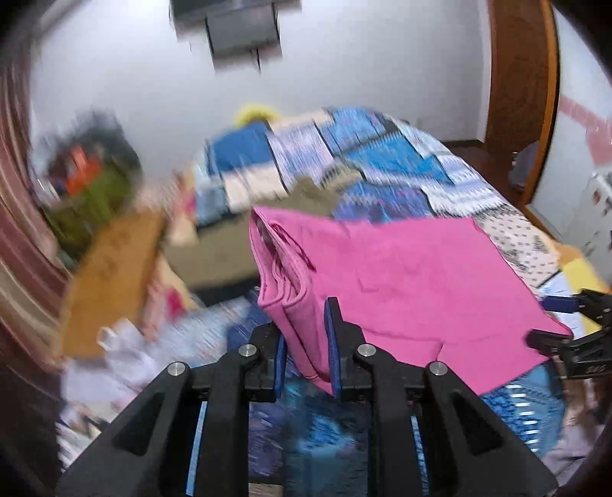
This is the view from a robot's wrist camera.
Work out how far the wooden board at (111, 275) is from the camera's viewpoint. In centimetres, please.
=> 46.8
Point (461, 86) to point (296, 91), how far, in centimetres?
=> 149.3
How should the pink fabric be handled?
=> Grip it gently by an edge and lay it flat to avoid wrinkles.
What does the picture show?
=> A black gripper holds a pink cloth over a bed with a blue patchwork-patterned cover in a cluttered bedroom, with part of another gripper at the right.
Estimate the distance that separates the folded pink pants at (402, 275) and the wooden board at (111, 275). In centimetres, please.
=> 67.2
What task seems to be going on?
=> Folding or handling a pink cloth
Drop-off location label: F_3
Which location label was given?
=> F_3
